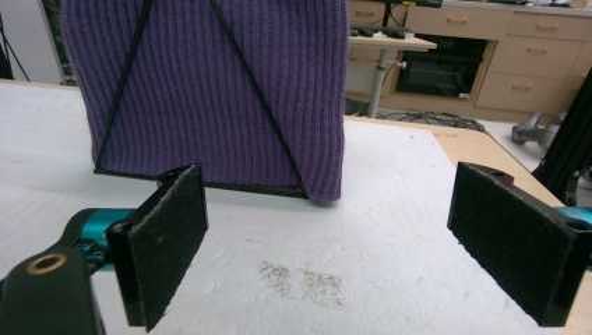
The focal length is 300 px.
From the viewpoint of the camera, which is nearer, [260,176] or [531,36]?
[260,176]

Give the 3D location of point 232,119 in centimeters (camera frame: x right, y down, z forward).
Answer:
(-4.9, -3.7, 23.5)

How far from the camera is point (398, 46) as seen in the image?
55.85 inches

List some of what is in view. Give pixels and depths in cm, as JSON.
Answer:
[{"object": "beanie", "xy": [211, 84], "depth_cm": 22.4}]

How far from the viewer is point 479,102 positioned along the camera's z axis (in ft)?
8.25

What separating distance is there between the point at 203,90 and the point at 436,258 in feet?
0.67

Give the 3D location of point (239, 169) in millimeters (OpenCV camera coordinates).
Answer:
(-48, 2, 256)

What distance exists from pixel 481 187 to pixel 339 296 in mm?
113

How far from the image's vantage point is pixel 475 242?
90 mm

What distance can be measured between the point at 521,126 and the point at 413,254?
7.858ft

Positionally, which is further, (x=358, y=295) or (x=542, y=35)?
(x=542, y=35)

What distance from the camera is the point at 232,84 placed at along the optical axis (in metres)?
0.22

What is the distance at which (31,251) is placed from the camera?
0.19 meters

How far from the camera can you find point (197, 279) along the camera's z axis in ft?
0.58

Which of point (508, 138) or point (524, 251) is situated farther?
point (508, 138)

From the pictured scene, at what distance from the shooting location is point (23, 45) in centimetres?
182.4

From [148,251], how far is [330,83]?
0.17 metres

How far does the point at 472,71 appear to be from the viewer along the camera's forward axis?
244.7 cm
